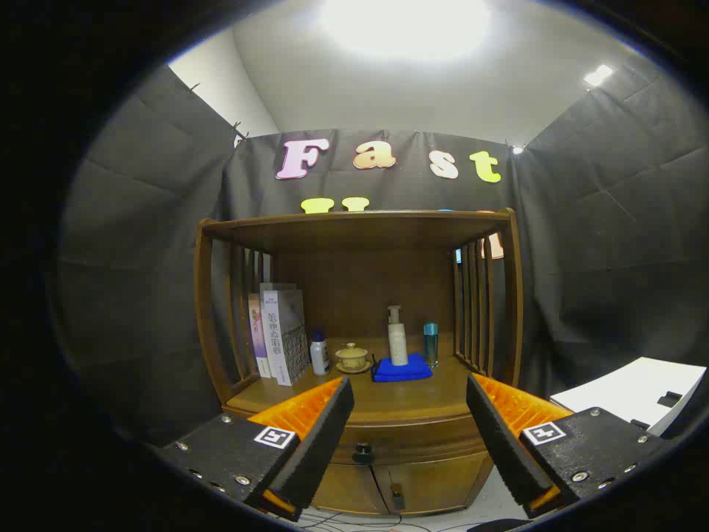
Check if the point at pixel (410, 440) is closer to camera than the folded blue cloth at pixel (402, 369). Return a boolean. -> true
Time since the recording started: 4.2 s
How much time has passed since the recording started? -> 4.2 seconds
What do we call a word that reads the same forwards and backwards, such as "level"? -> It is called a palindrome.
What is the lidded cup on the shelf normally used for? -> It is normally used for brewing and drinking tea.
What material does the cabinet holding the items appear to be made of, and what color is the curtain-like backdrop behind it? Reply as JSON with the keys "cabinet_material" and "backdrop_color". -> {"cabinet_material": "wood", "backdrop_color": "black"}
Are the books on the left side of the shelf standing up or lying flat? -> The books are standing upright.
